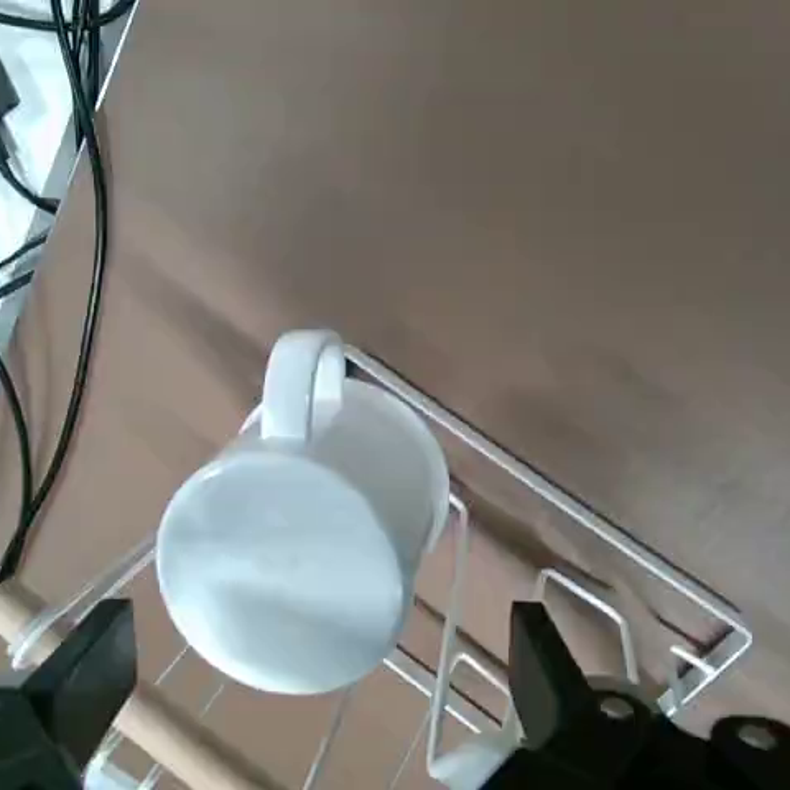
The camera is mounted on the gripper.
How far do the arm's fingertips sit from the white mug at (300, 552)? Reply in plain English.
Measured at the fingertips, my distance to the white mug at (300, 552) is 17 mm.
